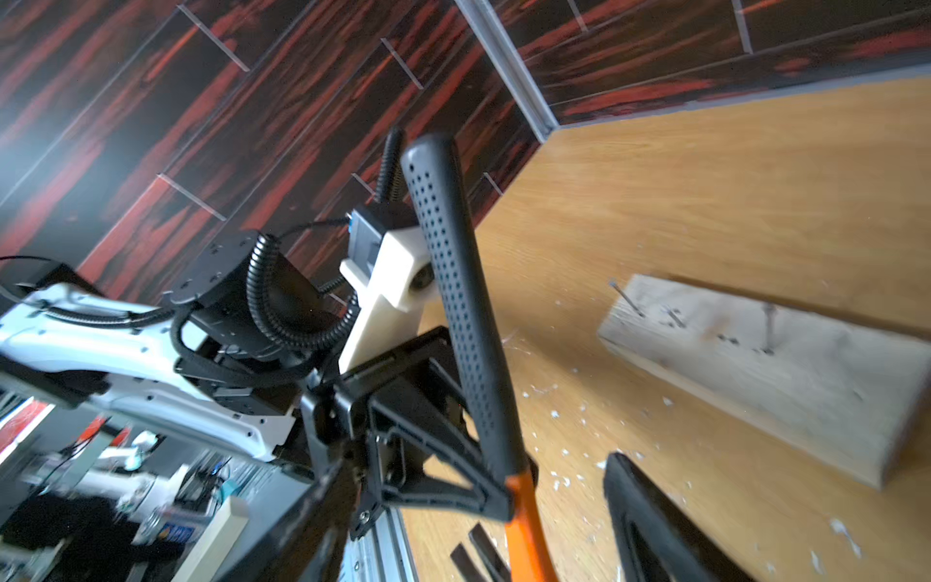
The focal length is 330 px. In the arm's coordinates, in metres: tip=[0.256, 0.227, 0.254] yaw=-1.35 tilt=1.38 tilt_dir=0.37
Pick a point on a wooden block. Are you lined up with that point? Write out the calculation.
Wooden block: at (832, 393)
Where the gripper would land if lowered vertically: below the image
Error right in the image ~ 0.130 m
Error up in the image ~ 0.080 m
Image right, in the arm's axes = (cos(yaw), sin(yaw)) = (cos(-1.35), sin(-1.35)) = (0.219, -0.976)
Image up, in the arm's axes = (-sin(yaw), cos(yaw)) = (0.976, 0.219)
Move = error right * image right + error up * image up = 0.130 * (0.219, -0.976) + 0.080 * (0.976, 0.219) = (0.107, -0.109) m
Target = tip + move = (0.256, 0.227) + (0.107, -0.109) = (0.363, 0.118) m
Length of the move = sqrt(0.107**2 + (-0.109)**2) = 0.153 m
Lined up (within 0.02 m)? 0.153 >= 0.02, so no
